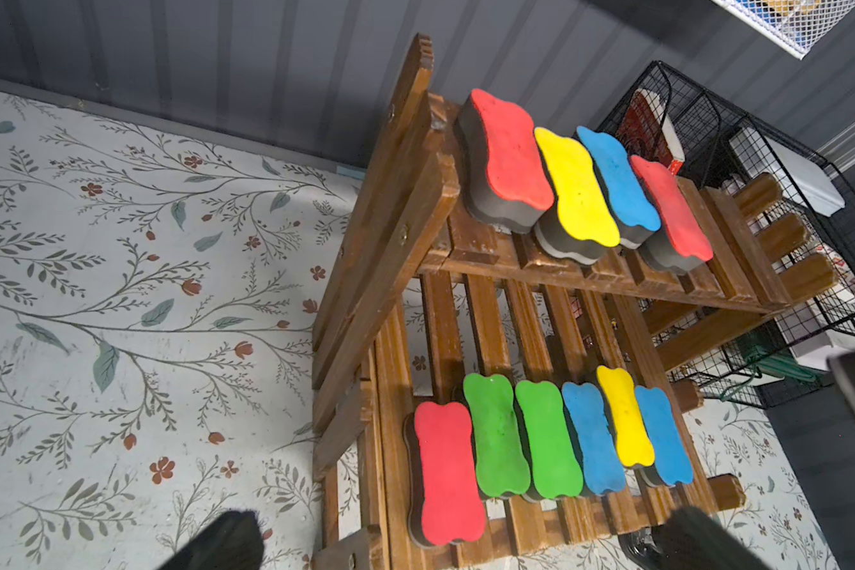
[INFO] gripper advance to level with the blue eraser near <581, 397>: 17.7 cm.
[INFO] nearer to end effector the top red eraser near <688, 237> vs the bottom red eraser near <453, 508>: The bottom red eraser.
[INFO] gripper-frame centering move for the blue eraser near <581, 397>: Right: 9.0 cm and down: 11.4 cm.
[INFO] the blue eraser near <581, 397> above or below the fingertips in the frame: Above.
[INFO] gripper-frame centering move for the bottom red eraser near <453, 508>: Left: 0.1 cm and down: 11.1 cm.
